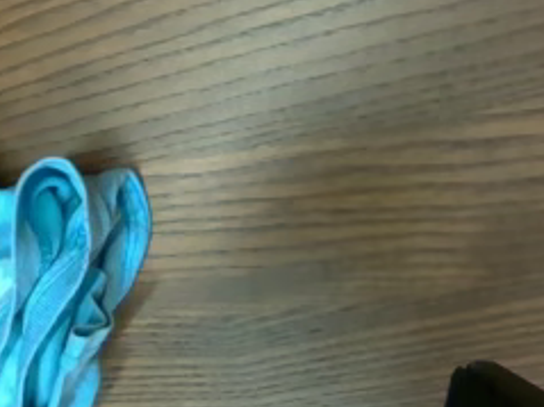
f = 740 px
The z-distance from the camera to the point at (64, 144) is 13.2 inches.
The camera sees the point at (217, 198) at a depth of 13.2 inches.
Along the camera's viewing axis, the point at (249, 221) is 13.2 inches out.
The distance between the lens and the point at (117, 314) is 13.6 inches.
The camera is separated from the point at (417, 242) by 13.1 inches.
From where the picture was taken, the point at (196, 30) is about 12.7 inches away.
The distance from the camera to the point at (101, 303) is 12.5 inches.
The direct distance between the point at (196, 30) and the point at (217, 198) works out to 3.0 inches.
